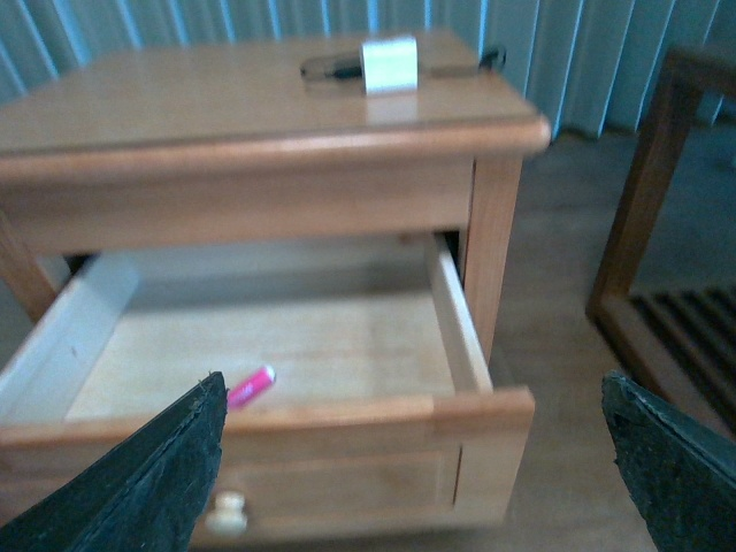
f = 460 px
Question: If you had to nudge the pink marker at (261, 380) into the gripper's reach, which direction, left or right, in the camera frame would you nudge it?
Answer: right

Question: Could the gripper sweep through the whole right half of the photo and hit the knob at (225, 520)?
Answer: no

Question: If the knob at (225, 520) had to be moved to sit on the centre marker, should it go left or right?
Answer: right

